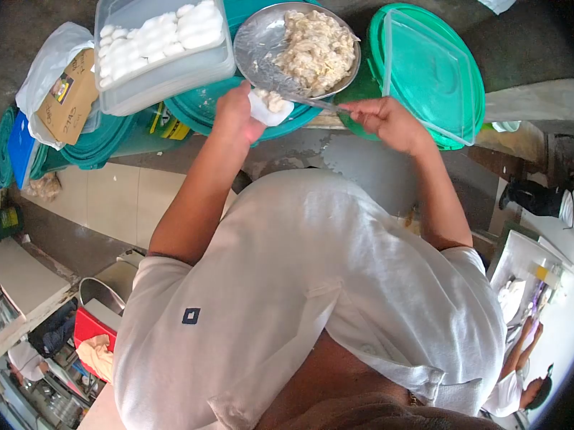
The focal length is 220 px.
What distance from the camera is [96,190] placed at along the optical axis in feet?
4.34

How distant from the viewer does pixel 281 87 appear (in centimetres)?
39.7

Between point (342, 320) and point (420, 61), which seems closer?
point (342, 320)

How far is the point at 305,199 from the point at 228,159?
0.12 meters

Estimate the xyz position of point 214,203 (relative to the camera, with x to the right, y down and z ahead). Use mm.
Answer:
(-103, -16, 303)

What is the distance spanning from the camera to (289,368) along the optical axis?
0.12 meters

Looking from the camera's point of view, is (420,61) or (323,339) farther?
(420,61)

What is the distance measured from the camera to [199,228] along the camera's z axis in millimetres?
293

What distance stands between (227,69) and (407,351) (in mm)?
490

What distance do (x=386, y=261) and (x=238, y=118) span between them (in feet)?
0.85

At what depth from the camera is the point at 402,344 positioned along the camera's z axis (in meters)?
0.13

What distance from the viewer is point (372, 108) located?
28.6 cm

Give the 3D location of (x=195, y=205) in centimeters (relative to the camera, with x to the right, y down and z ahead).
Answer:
(-12.7, -1.2, 29.0)

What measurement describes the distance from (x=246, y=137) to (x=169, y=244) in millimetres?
194

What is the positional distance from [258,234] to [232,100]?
7.62 inches

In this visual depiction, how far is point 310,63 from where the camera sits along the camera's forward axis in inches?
13.80

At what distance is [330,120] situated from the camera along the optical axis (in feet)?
3.07

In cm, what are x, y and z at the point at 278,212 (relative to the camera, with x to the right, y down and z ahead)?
(-1.0, -0.3, 26.2)

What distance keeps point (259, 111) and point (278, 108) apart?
0.108 ft

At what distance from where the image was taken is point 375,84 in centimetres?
43.1
